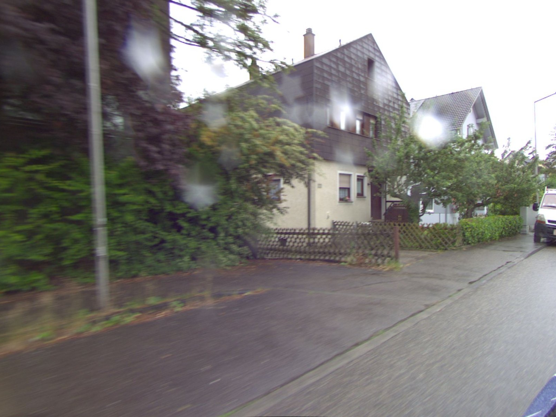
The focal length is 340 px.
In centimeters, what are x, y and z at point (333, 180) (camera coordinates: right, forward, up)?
(231, 1432, 114)

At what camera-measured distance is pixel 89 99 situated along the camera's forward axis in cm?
451

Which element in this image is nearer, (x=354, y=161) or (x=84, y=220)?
(x=84, y=220)

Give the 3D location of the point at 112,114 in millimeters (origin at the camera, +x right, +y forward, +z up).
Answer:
(-2606, 5502, 1426)

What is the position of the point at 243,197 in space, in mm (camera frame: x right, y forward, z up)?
(-810, 8151, 244)

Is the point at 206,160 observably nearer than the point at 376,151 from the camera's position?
Yes

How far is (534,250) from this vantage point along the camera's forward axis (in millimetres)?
10857

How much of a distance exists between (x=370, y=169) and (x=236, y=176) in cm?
984

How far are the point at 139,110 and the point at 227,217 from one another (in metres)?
3.32

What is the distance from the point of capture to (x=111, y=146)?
595 centimetres

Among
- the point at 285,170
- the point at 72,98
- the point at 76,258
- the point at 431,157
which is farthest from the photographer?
the point at 431,157

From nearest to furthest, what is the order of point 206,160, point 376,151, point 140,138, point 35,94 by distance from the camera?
point 35,94
point 140,138
point 206,160
point 376,151

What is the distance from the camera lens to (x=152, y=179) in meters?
5.66

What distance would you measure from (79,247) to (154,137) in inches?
80.8

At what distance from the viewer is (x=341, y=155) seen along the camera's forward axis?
1443cm

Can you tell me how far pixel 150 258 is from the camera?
6.63 m

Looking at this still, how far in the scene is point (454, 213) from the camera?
2515 cm

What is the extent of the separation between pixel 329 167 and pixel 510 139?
10033 mm

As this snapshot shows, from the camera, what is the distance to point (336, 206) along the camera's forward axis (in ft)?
47.6

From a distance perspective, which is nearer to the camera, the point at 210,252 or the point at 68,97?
the point at 68,97

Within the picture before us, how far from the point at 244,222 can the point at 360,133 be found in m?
9.13

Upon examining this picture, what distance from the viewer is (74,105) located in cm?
470

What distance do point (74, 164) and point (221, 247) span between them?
3.35m
